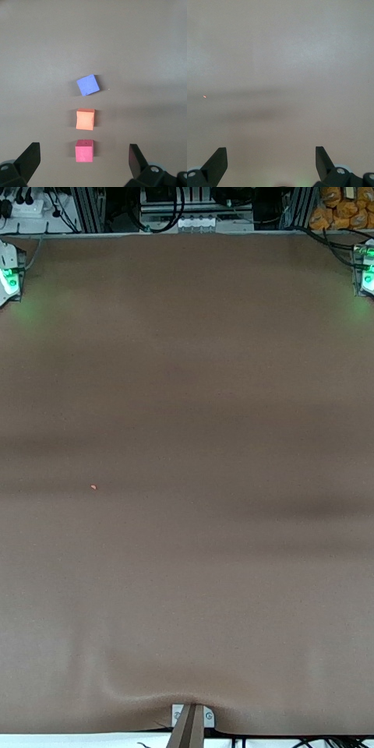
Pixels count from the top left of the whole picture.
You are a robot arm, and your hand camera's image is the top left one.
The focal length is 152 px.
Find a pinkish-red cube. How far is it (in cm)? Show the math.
Position in the image: (84, 150)
Edge pixels: (84, 139), (84, 162)
Size in pixels = 162 − 139 = 23 px
Real size ≈ 8.0 cm
Depth = focal length × real size ÷ size in pixels = 152 × 8.0 ÷ 23 = 52.9 cm
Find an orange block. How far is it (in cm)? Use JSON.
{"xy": [86, 119], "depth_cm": 52.0}
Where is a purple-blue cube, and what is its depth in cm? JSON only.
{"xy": [87, 84], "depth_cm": 50.9}
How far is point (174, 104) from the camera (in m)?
0.56
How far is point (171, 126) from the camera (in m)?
0.57
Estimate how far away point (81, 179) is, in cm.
60.9
